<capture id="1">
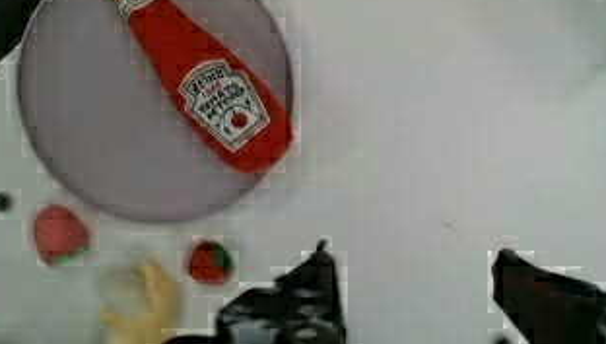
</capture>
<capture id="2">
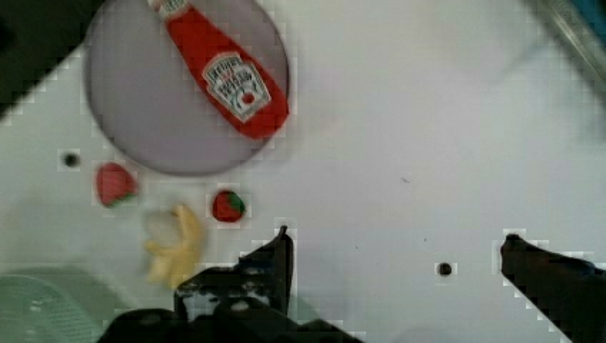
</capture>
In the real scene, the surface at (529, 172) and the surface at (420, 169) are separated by 0.124 meters, point to point.
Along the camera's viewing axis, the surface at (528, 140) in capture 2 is 0.512 meters out.
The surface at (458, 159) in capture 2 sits 0.511 meters from the camera.
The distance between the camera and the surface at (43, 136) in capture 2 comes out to 0.520 meters.
